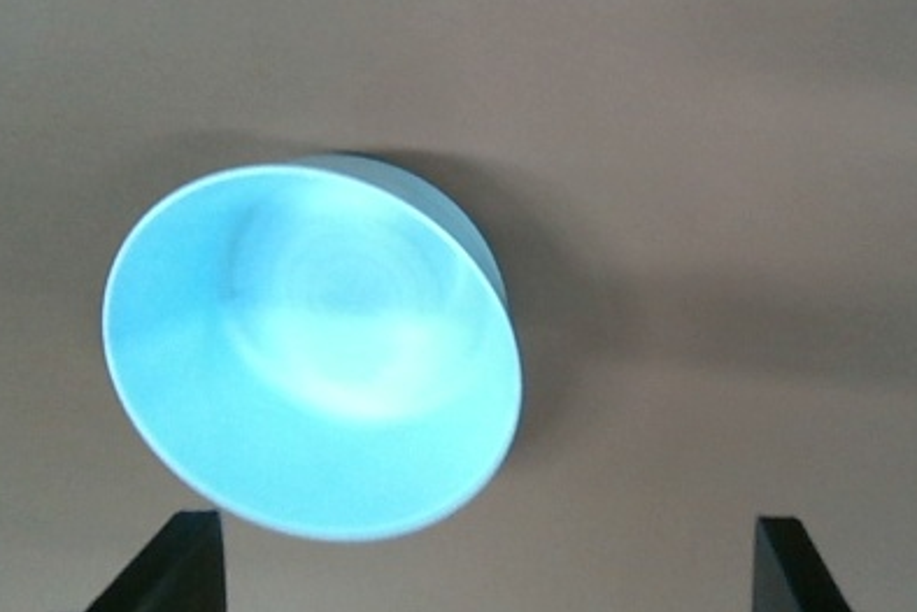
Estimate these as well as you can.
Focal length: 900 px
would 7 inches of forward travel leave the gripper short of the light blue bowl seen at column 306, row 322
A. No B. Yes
A

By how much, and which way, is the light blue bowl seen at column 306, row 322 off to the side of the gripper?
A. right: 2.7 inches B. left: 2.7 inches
B

